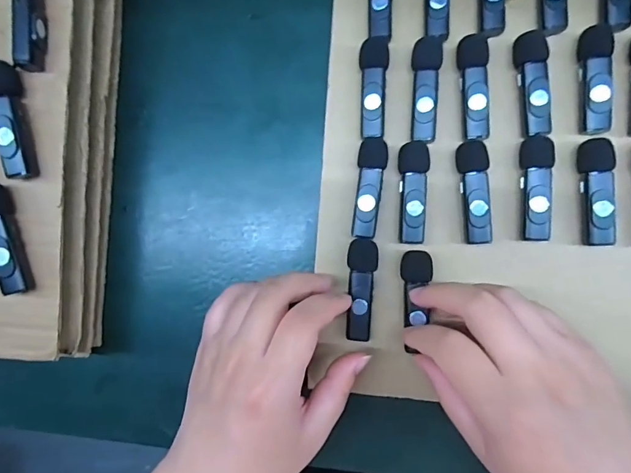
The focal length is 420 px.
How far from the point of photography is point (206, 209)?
0.291 meters

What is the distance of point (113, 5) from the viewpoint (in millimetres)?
274

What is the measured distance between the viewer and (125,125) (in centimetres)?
29.2

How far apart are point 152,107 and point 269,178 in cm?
10.0

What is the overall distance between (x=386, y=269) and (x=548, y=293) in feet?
0.330

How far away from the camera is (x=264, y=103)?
29.5cm

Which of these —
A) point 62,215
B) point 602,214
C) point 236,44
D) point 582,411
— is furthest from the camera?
point 236,44

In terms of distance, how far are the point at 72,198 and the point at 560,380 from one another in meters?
0.284

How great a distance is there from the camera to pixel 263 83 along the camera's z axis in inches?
11.63

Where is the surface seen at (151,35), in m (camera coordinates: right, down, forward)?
(-0.121, -0.148, 0.296)

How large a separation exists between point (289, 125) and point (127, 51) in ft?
0.429

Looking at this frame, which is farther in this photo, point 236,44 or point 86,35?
point 236,44

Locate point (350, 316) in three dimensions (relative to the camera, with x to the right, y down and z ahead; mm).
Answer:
(21, 51, 273)

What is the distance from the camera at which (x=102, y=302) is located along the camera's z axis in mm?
289

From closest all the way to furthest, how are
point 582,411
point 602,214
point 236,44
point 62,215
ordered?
point 582,411
point 62,215
point 602,214
point 236,44

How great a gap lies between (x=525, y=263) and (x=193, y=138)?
0.236m

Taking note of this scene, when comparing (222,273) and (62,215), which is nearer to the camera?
(62,215)

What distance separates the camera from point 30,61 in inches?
8.58

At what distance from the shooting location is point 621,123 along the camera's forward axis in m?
0.281

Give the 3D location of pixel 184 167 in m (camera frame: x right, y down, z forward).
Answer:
(-0.094, -0.049, 0.290)

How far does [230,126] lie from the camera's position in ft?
0.962

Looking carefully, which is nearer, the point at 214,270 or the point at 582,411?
the point at 582,411

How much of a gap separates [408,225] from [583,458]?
14.4 cm
